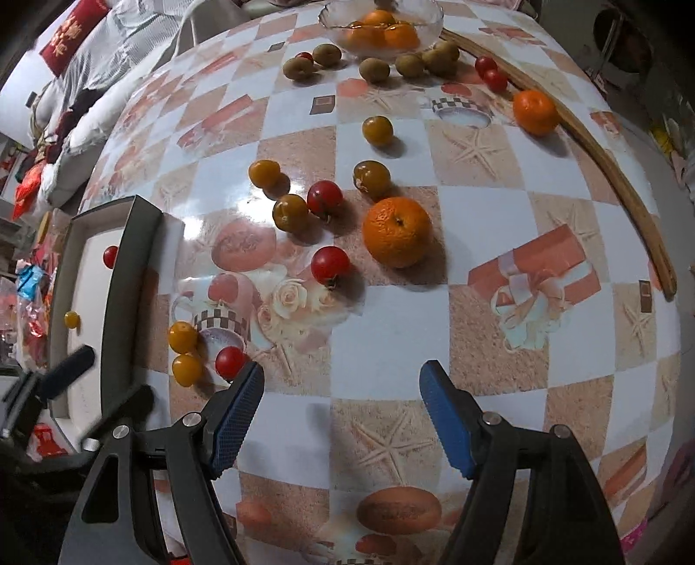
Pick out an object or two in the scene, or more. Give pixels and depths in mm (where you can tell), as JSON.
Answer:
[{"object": "red tomato", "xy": [329, 265], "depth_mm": 137}, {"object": "curved wooden stick", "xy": [604, 159]}, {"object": "large orange", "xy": [398, 230], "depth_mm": 122}, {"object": "glass bowl", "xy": [429, 13]}]

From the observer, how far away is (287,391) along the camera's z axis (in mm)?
150

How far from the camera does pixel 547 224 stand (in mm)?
132

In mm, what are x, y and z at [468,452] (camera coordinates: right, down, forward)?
(37, 45, 61)

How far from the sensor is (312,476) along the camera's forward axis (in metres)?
0.138

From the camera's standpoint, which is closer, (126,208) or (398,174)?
(398,174)

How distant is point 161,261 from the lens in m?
0.189

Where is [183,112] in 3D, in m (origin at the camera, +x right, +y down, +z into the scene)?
(-0.197, -0.229, 0.230)

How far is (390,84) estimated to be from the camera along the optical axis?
17.3cm

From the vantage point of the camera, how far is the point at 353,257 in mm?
155

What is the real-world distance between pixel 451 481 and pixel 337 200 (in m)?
0.180

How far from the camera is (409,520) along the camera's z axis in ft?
0.394

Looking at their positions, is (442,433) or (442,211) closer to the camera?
(442,433)

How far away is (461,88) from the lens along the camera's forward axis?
0.523 ft

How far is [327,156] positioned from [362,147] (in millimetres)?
26

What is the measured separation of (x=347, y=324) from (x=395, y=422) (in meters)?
0.062

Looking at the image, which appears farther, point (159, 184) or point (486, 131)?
point (159, 184)

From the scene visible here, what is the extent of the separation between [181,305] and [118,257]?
0.073 meters
